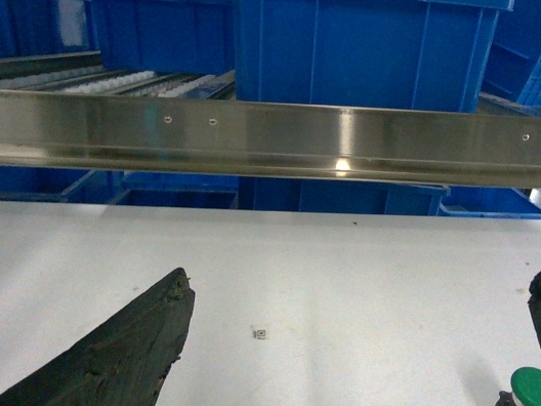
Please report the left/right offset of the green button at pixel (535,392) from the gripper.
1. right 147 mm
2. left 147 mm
1
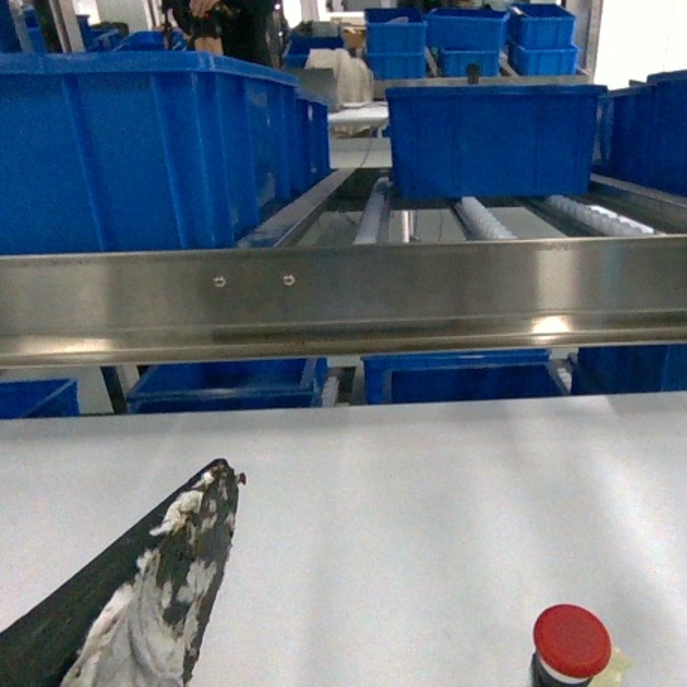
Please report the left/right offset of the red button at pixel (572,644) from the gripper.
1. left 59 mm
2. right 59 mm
2
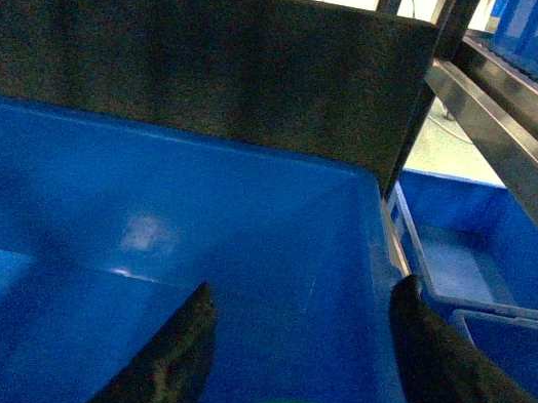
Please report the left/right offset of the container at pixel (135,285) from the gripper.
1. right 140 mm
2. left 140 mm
2
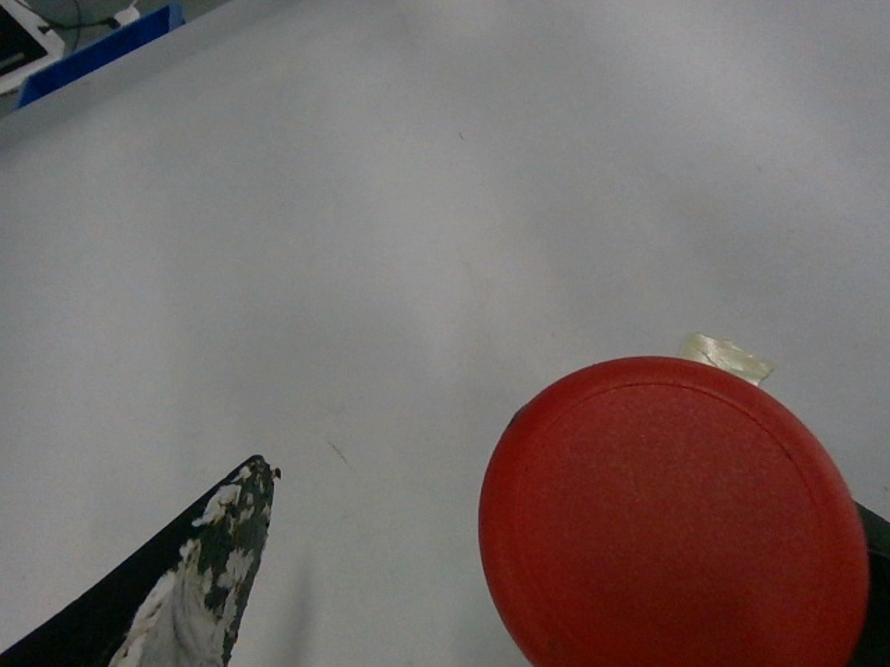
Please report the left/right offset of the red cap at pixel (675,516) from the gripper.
right 17 mm
